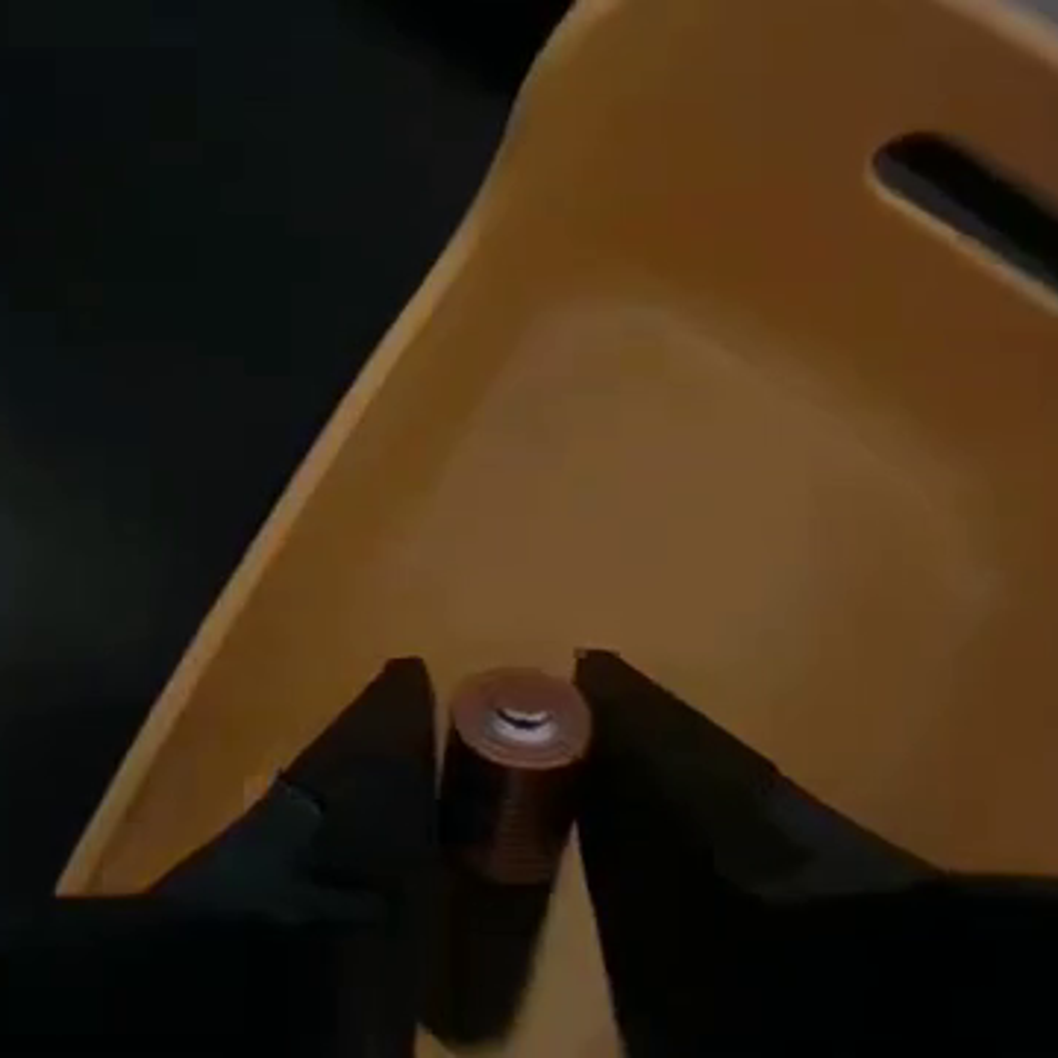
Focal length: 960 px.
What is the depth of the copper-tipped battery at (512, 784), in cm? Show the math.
Real span ≈ 2.2 cm
Edge pixels: (501, 883), (527, 670)
Span in the image = √((527 − 501)² + (883 − 670)²) = 215 px
Depth = focal length × real span / span in the image = 960 × 2.2 / 215 = 9.8 cm
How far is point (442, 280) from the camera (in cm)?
9.9
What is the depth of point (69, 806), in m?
0.134
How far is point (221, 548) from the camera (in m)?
0.139
